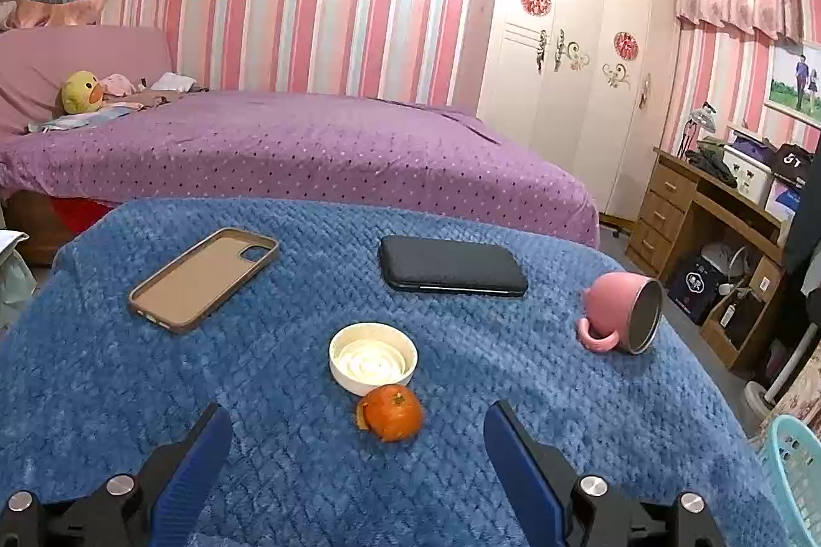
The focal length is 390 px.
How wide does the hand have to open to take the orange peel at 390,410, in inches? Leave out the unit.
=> 1.7
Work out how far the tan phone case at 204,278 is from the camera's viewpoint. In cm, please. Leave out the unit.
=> 32.5
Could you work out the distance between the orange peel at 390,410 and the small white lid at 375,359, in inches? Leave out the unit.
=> 2.2
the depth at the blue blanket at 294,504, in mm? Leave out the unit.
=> 182
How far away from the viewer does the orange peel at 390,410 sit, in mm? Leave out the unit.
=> 219
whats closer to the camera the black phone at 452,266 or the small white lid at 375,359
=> small white lid
